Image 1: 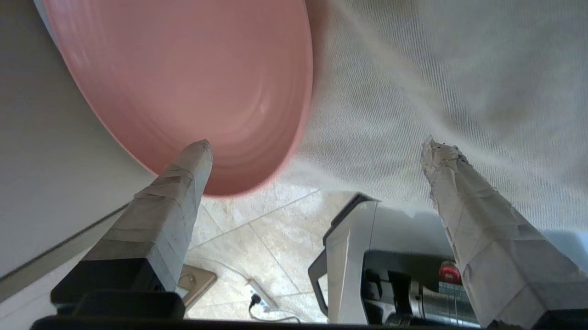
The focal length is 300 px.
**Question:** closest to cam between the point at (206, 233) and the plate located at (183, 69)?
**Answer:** The plate located at (183, 69).

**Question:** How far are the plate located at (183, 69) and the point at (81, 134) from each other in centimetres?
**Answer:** Around 13 cm.

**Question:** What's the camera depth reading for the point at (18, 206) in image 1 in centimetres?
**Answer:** Around 23 cm.

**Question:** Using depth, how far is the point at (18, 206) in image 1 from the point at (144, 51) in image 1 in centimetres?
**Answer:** Around 15 cm.

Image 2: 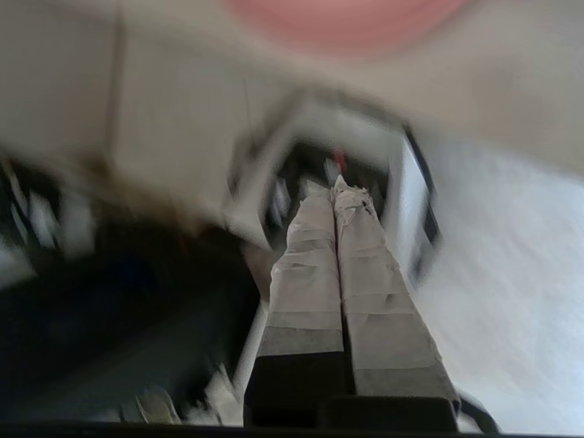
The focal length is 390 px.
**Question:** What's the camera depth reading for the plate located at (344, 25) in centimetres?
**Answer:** Around 23 cm.

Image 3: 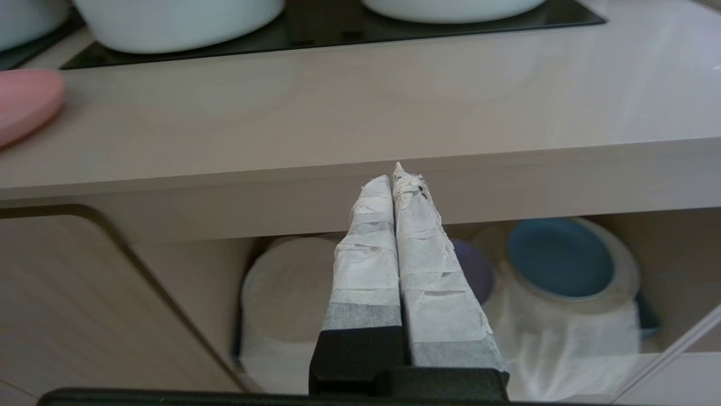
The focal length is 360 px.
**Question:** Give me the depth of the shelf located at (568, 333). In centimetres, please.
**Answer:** Around 64 cm.

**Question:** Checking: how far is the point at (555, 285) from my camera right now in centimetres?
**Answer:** Around 67 cm.

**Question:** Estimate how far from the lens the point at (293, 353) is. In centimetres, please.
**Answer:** Around 64 cm.

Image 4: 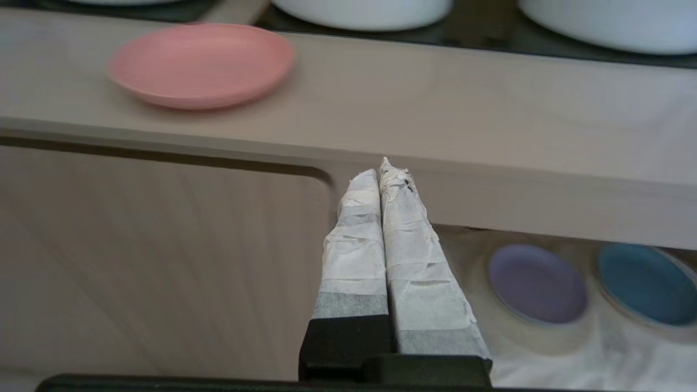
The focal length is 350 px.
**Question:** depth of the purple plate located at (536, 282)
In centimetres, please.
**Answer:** Around 72 cm.

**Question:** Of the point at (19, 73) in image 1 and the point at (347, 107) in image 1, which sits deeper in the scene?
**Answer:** The point at (19, 73) in image 1.

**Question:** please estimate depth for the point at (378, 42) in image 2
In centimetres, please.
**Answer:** Around 23 cm.

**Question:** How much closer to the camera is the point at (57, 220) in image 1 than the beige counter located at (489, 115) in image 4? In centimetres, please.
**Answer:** 15 cm.

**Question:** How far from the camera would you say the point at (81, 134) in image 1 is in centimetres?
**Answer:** Around 26 cm.

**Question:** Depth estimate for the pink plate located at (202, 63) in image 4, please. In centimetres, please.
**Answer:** Around 44 cm.

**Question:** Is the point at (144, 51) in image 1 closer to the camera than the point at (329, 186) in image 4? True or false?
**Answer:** True.

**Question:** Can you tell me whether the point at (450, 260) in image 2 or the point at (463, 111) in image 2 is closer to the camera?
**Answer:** The point at (463, 111) in image 2.

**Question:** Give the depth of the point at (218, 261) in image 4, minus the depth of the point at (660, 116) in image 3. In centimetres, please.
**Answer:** 14 cm.

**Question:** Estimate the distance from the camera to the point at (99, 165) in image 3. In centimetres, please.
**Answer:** Around 34 cm.

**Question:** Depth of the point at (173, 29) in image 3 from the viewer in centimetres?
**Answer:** Around 50 cm.

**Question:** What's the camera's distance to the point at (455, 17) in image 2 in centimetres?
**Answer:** Around 21 cm.

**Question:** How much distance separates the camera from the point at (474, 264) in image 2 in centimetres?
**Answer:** Around 113 cm.

